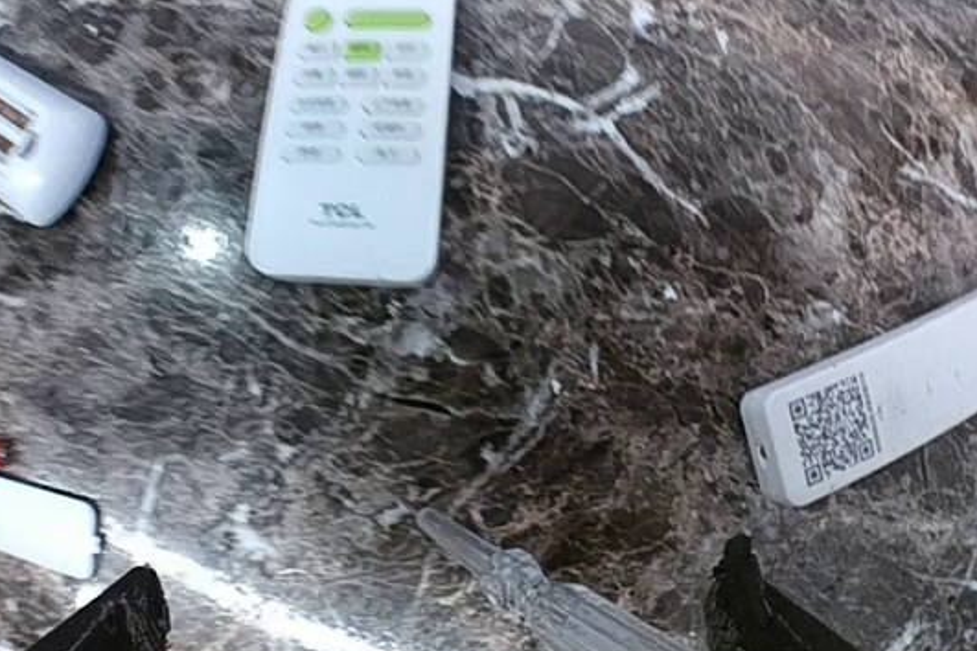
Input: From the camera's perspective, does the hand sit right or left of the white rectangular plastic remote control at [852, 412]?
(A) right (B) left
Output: (B) left
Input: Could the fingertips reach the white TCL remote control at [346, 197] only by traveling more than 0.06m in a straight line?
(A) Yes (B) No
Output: (A) Yes
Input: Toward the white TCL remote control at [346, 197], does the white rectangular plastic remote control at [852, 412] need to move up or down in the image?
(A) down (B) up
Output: (B) up
